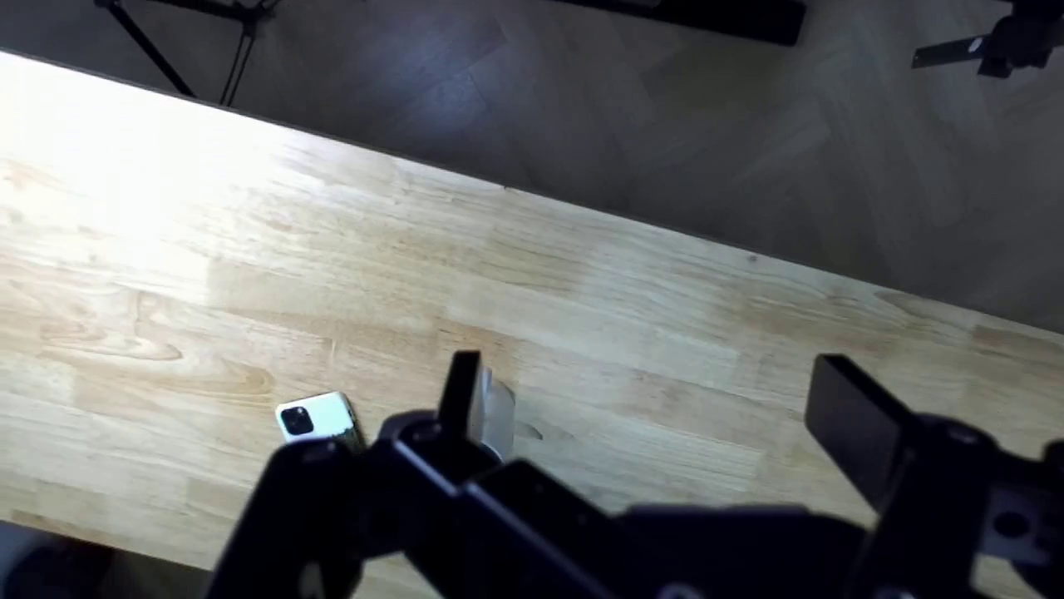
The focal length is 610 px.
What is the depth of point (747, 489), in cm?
62.3
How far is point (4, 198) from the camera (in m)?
0.575
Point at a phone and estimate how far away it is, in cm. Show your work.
Position in the image: (323, 416)
Endpoints: (277, 421), (357, 421)
Size in the image = 357 − 277 = 80 px
True size ≈ 8.2 cm
Depth = focal length × true size ÷ size in the image = 610 × 8.2 ÷ 80 = 62.5 cm
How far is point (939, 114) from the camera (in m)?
1.155
